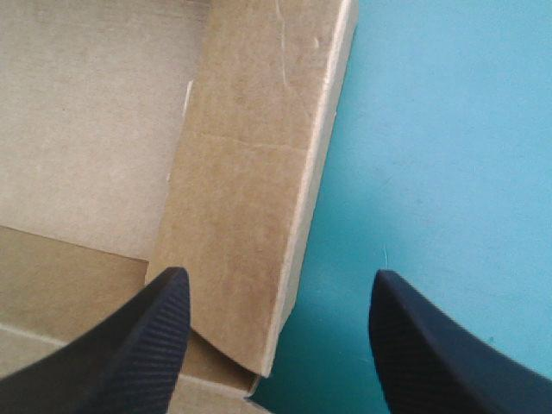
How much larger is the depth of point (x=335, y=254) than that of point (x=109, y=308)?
6.2 centimeters
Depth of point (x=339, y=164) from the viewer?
26.5 centimeters
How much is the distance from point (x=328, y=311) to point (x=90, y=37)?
23.8 centimeters
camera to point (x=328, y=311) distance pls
26.3 centimeters
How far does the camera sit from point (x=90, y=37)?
28.9 centimeters
